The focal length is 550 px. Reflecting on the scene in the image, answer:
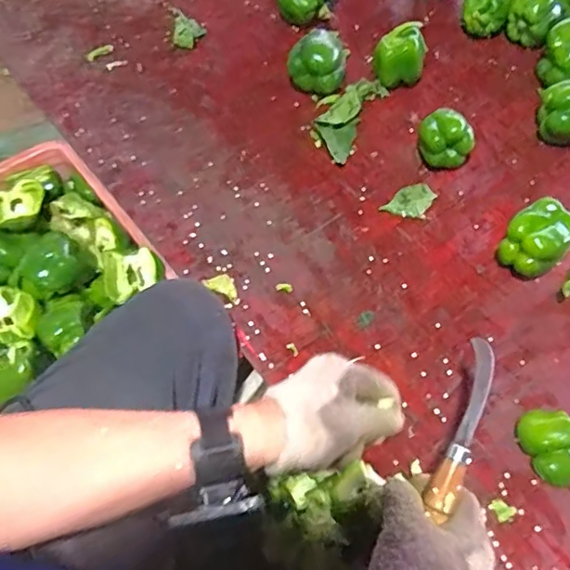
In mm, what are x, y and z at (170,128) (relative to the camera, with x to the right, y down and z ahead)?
(-152, -210, 749)

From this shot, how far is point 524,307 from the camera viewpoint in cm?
56.7

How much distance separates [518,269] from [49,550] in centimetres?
49.5

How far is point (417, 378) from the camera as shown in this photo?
543 millimetres

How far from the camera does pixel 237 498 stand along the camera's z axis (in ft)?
1.353

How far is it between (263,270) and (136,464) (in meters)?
0.288

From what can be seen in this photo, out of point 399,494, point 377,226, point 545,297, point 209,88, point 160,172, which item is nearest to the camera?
point 399,494

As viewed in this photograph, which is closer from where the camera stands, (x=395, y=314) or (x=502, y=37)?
(x=395, y=314)

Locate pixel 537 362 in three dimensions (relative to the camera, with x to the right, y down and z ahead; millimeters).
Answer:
(257, 79, 535)

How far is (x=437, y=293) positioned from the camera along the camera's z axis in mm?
589

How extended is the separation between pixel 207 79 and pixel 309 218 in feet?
0.963

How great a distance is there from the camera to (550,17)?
2.370 ft

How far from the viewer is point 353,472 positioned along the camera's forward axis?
0.442m

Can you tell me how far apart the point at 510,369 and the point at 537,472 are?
10.4cm

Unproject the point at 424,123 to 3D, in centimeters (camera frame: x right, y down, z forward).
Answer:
(17.2, -19.8, 65.6)

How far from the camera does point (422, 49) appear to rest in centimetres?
71.2

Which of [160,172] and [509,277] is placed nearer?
[509,277]

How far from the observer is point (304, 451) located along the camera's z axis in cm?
40.3

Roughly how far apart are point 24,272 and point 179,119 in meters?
0.279

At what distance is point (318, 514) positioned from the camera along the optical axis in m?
0.559

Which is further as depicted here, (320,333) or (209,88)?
(209,88)

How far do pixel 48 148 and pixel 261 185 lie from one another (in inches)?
13.72

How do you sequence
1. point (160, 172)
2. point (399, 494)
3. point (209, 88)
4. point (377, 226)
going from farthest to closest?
1. point (209, 88)
2. point (160, 172)
3. point (377, 226)
4. point (399, 494)
